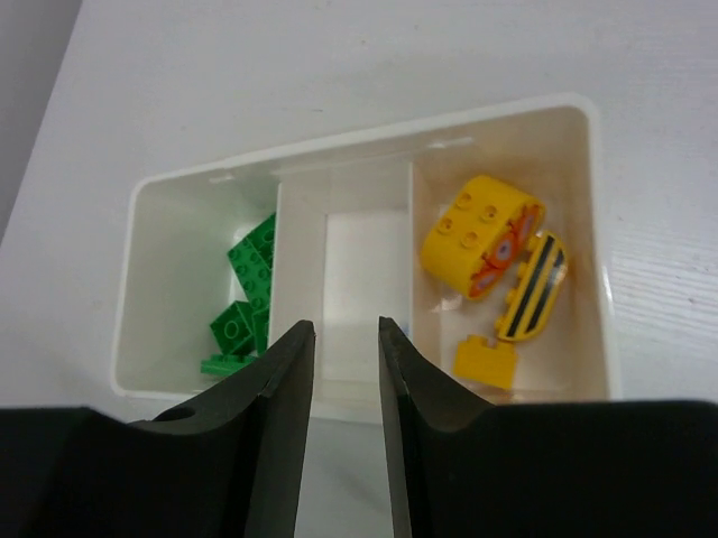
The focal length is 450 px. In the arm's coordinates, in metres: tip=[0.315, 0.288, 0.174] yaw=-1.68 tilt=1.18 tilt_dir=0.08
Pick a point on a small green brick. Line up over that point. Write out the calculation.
Small green brick: at (230, 327)
Spot straight below the gripper: (450, 357)
Offset right in the image ≈ -0.160 m
Offset up in the image ≈ 0.026 m
Image right, in the arm's axes = (cos(yaw), sin(yaw)) = (cos(-1.68), sin(-1.68)) = (-0.109, -0.994)
Image up, in the arm's axes = (-sin(yaw), cos(yaw)) = (0.994, -0.109)
Move = offset right · image right + offset up · image up = -0.160 · (-0.109, -0.994) + 0.026 · (0.994, -0.109) = (0.043, 0.156) m
New position = tip + move = (0.315, 0.288) + (0.043, 0.156) = (0.358, 0.444) m
Length of the move = √(0.043² + 0.156²) = 0.162 m
Lined up already (within 0.02 m)? 0.162 ≥ 0.02, so no
